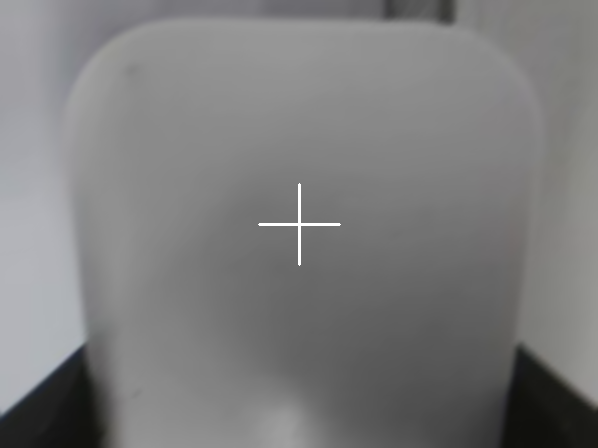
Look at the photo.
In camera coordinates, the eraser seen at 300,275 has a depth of 10 centimetres.
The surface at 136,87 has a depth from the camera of 9 centimetres.
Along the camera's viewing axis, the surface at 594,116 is 16 centimetres out.
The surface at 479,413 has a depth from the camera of 10 centimetres.
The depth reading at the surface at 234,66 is 9 centimetres.
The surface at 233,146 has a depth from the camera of 9 centimetres.
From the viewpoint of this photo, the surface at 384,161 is 9 centimetres away.
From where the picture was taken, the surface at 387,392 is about 10 centimetres away.
